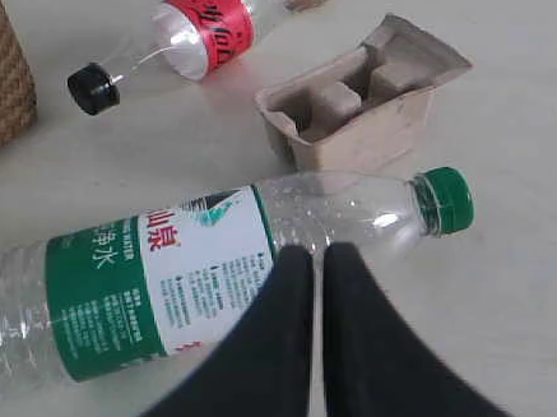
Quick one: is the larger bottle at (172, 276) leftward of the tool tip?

yes

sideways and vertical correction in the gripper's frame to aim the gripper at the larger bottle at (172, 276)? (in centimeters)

left by 6.0 cm, down by 7.9 cm

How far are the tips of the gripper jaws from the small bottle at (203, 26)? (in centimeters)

34.1 cm

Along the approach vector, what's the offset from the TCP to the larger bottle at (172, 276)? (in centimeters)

12.1 cm

